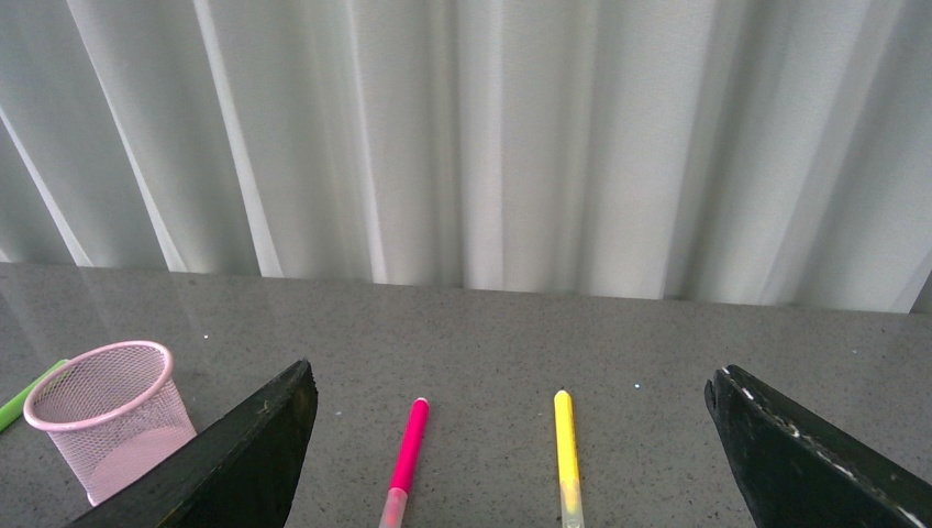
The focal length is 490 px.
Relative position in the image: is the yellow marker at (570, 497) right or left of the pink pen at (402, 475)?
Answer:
right
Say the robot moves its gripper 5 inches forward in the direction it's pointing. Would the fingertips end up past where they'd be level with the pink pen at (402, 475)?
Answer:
nope
